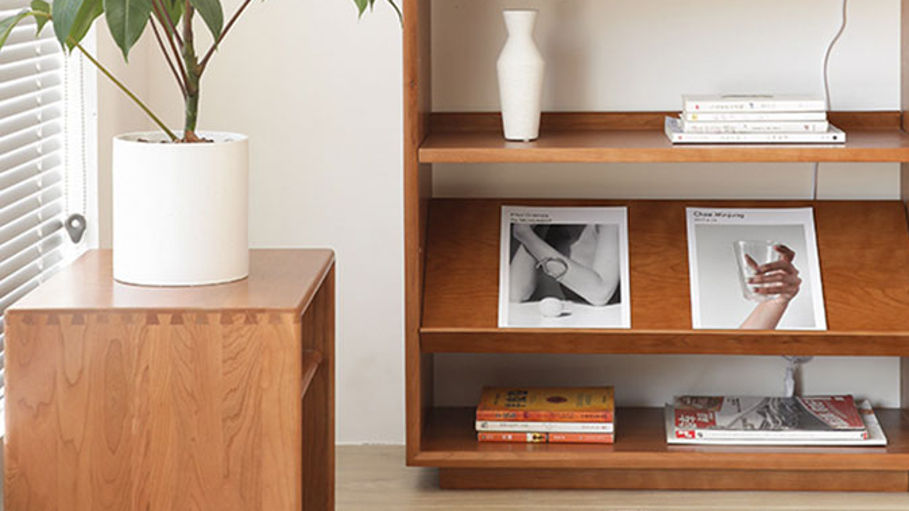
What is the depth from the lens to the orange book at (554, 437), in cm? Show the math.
Edge pixels: (477, 437), (614, 437)
Physical size parallel to the image plane ≈ 27.8 cm
Size in pixels = 614 - 477 = 137 px
Focal length ≈ 1230 px
Distance = focal length × physical size / size in pixels = 1230 × 27.8 / 137 = 249.6 cm
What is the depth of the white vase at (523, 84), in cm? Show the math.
Edge pixels: (520, 9), (520, 142)
Physical size parallel to the image plane ≈ 27.0 cm
Size in pixels = 142 - 9 = 133 px
Distance = focal length × physical size / size in pixels = 1230 × 27.0 / 133 = 249.7 cm
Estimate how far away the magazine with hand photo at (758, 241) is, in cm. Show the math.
Edge pixels: (688, 268), (820, 268)
Physical size parallel to the image plane ≈ 27.5 cm
Size in pixels = 820 - 688 = 132 px
Distance = focal length × physical size / size in pixels = 1230 × 27.5 / 132 = 256.2 cm
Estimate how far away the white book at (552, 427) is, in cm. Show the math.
Edge pixels: (474, 426), (613, 427)
Physical size parallel to the image plane ≈ 28.3 cm
Size in pixels = √((613 - 474)² + (427 - 426)²) = 139 px
Distance = focal length × physical size / size in pixels = 1230 × 28.3 / 139 = 250.4 cm
